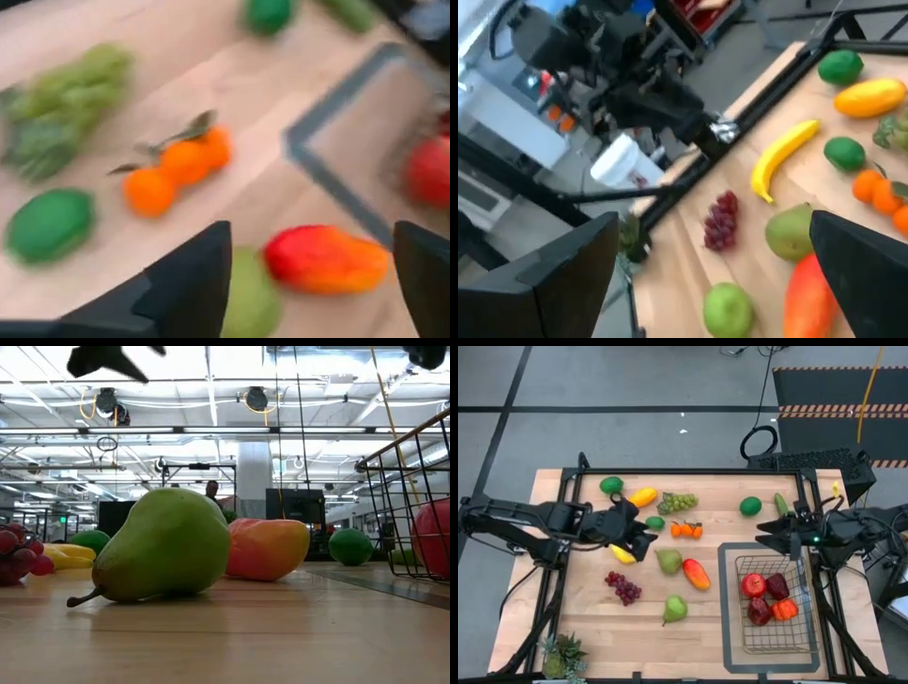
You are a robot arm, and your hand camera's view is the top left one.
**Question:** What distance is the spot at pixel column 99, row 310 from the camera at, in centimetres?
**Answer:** The depth is 6.3 cm.

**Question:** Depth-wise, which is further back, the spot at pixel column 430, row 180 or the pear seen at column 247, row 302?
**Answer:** Farther: the spot at pixel column 430, row 180

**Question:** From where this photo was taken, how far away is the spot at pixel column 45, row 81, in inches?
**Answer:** 13.7 in or so.

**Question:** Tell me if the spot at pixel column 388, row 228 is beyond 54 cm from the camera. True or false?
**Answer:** False.

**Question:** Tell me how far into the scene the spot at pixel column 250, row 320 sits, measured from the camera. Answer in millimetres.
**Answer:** That's 281 mm.

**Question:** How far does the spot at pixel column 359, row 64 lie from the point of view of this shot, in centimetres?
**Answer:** The depth is 52.2 cm.

